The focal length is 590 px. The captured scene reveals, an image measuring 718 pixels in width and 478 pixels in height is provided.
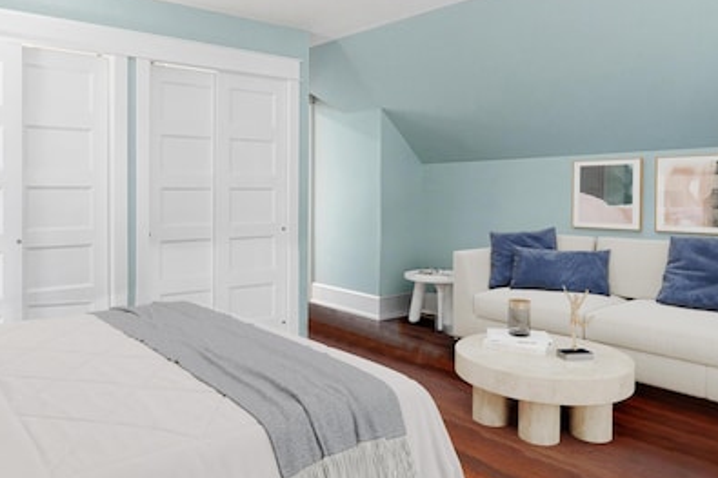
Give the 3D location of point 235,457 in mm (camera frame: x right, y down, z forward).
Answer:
(-296, 511, 1429)

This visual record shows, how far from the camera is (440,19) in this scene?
4.21 metres

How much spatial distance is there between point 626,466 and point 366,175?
354 centimetres

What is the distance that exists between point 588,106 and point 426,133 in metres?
1.57

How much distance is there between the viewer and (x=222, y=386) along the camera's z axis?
1.74 m

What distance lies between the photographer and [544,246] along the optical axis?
4.77 m

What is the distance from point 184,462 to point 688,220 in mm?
4164

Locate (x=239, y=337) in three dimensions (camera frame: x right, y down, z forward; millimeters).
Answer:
(-458, 367, 2249)

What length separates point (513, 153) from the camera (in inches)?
210

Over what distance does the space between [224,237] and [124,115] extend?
1.09 m

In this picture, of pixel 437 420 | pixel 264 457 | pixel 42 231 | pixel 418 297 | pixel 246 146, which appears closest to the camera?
pixel 264 457

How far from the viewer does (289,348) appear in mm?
2132

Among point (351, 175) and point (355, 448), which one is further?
point (351, 175)

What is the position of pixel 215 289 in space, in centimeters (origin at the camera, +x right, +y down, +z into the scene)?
(-103, 36, 418)

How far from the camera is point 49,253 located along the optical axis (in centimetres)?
348

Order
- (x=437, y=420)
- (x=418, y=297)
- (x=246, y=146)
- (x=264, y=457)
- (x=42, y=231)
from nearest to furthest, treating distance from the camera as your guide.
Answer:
(x=264, y=457) → (x=437, y=420) → (x=42, y=231) → (x=246, y=146) → (x=418, y=297)

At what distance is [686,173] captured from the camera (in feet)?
14.6

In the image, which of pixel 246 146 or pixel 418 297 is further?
pixel 418 297

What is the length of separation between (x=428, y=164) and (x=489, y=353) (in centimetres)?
315

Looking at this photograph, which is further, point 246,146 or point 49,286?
point 246,146

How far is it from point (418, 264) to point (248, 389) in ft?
14.9

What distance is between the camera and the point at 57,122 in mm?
3431

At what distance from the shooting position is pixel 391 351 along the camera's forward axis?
4.66 m
